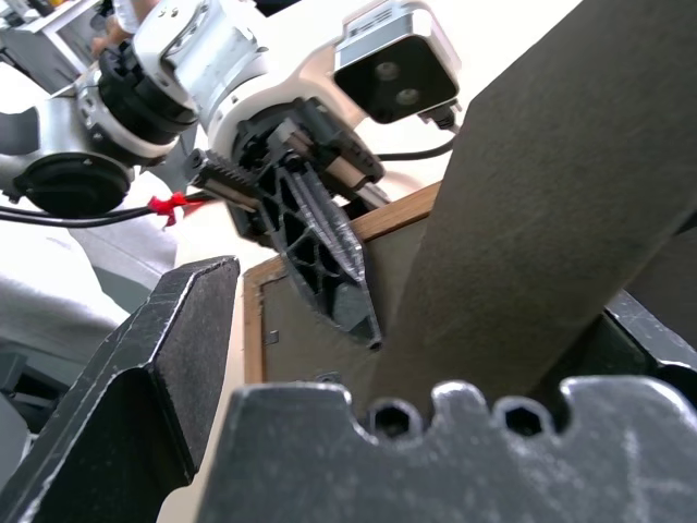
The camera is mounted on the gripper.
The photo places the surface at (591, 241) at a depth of 6.7 cm.
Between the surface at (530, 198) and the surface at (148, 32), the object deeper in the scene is the surface at (148, 32).
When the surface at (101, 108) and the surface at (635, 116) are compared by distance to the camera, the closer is the surface at (635, 116).
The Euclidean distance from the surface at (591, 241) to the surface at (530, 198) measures 1.2 cm.
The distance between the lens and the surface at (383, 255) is 14.8 cm.
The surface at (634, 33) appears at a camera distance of 6.6 cm.
